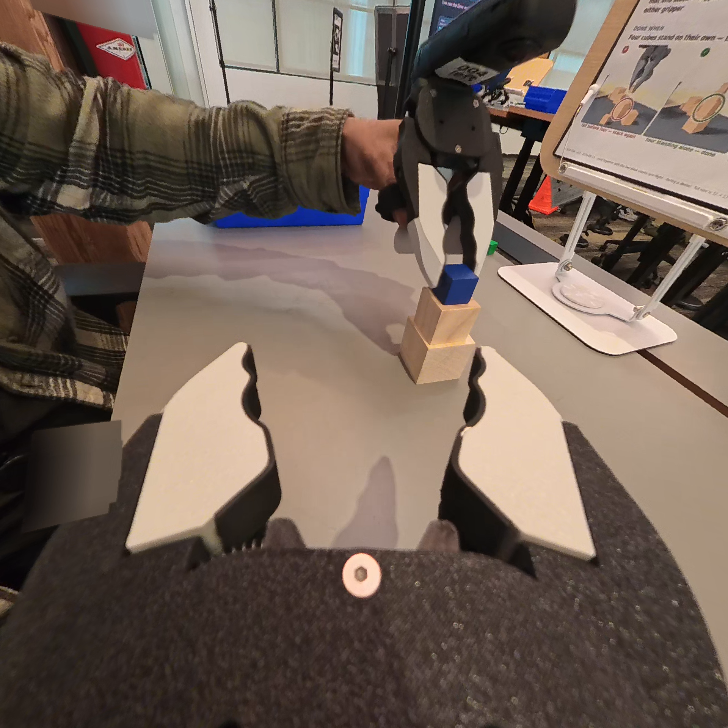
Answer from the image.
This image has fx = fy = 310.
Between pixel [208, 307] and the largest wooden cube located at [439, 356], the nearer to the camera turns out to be the largest wooden cube located at [439, 356].
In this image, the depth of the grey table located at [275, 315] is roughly 37cm.
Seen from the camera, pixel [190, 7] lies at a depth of 315cm.
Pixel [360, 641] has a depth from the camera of 4cm.
